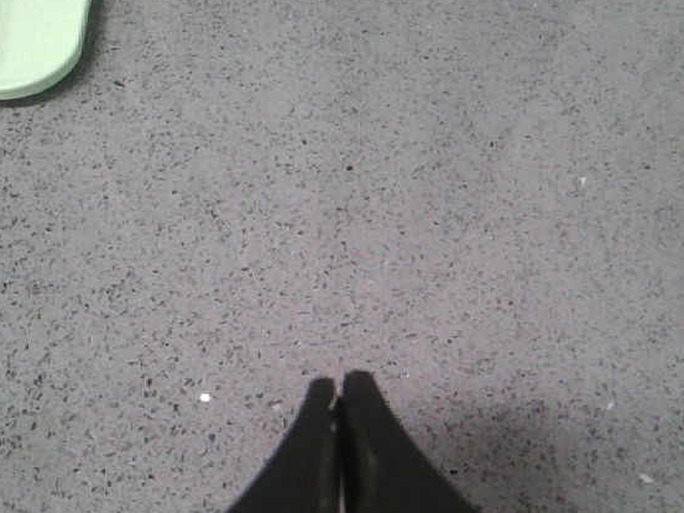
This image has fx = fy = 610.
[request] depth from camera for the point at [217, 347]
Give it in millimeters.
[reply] I'd estimate 243 mm.
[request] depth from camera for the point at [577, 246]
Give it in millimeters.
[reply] I'd estimate 278 mm.
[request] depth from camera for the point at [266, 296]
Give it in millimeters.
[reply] I'd estimate 255 mm.
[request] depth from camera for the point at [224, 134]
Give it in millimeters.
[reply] I'd estimate 295 mm.
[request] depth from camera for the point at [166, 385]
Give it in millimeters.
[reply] I'd estimate 235 mm.
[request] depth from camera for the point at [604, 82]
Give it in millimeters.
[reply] I'd estimate 329 mm.
